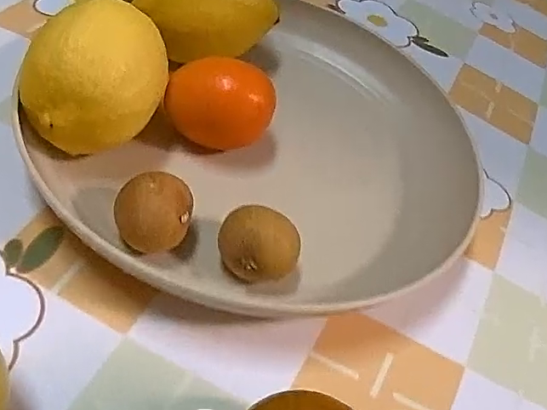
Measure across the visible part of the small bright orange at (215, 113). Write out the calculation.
True size ~ 3.7 cm
Endpoints: (205, 147), (233, 58)
Apparent size = sqrt((233 - 205)**2 + (147 - 58)**2) = 93 px
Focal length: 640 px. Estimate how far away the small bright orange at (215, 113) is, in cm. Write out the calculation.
Depth = focal length * true size / apparent size = 640 * 3.7 / 93 = 25.5 cm
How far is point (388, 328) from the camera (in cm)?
23.8
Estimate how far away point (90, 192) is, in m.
0.226
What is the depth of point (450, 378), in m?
0.233
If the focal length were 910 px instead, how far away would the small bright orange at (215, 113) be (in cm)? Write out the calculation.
Depth = focal length * true size / apparent size = 910 * 3.7 / 93 = 36.2 cm
